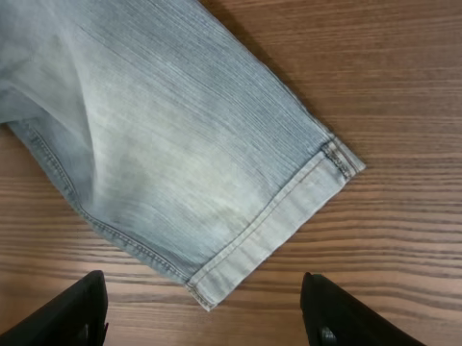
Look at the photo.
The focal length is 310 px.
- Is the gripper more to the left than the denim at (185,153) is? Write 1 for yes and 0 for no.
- 0
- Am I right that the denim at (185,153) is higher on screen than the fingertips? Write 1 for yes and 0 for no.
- 1.
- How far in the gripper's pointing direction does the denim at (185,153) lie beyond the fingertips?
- Roughly 17.4 cm.
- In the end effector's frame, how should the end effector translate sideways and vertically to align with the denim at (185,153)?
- 2.3 cm to the left, 2.4 cm down.
